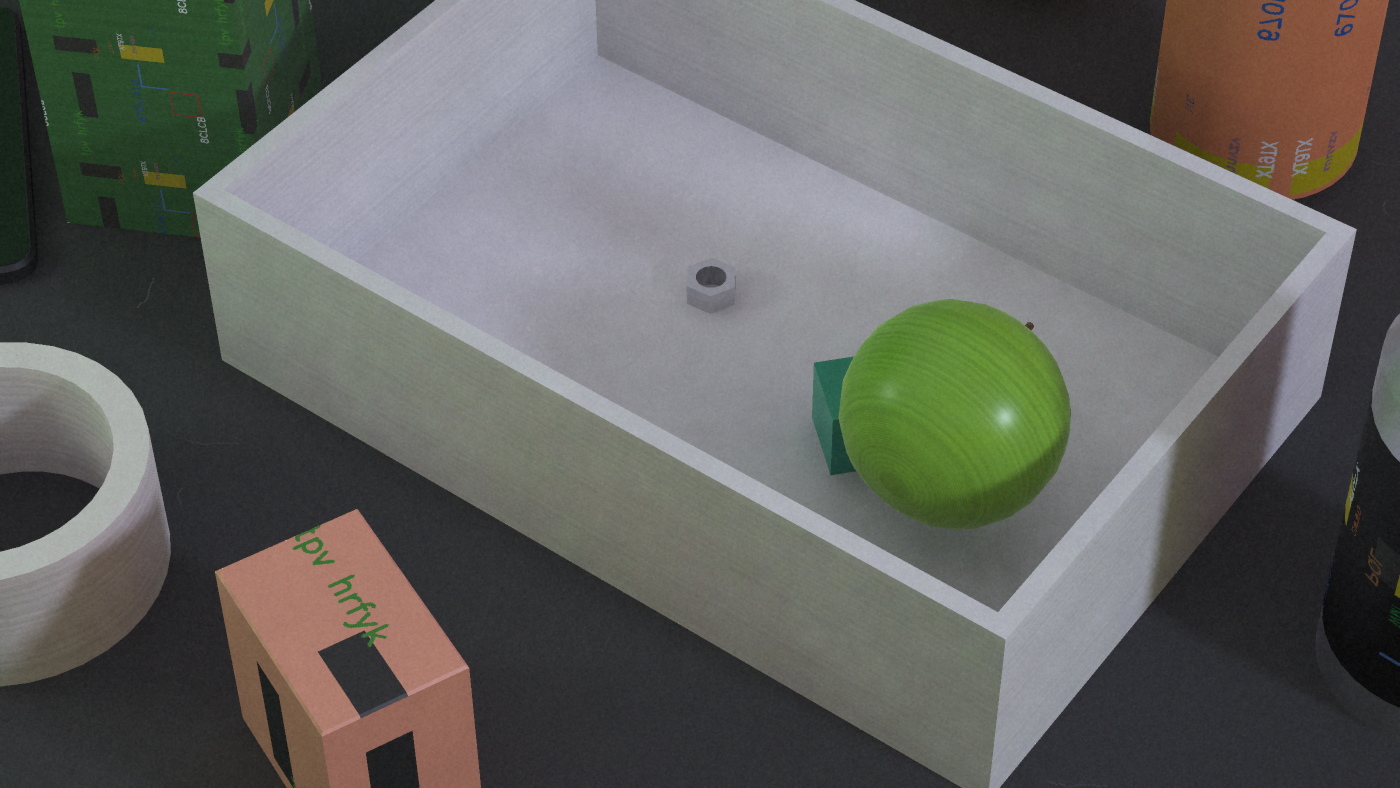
The spot at pixel [1257, 384] lies at roughly 900 millimeters from the camera.
Out of the box near [346, 666] and the nut near [707, 277], closest to the camera is the box.
From the lens, the spot at pixel [0, 340] is about 990 millimeters away.
Along the camera's viewing axis, the spot at pixel [1040, 371] is 872 millimeters out.
From where the picture was taken, the spot at pixel [472, 93] is about 1025 millimeters away.
The range from the camera to the spot at pixel [769, 190] is 1034 millimeters.
